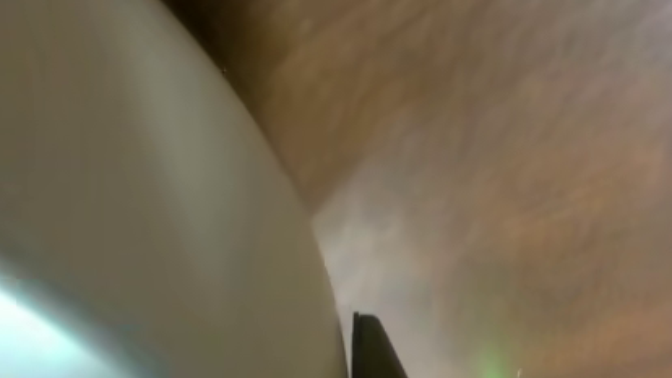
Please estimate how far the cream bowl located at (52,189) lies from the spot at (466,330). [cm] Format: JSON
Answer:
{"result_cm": 12.5}
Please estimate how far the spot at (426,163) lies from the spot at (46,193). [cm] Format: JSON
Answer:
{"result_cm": 7.2}
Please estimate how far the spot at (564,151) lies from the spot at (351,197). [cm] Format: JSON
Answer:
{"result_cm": 4.3}
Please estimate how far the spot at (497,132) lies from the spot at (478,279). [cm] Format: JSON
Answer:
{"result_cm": 4.9}
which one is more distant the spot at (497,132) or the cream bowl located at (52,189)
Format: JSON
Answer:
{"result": "spot at (497,132)"}
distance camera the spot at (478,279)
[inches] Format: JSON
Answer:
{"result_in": 5.2}
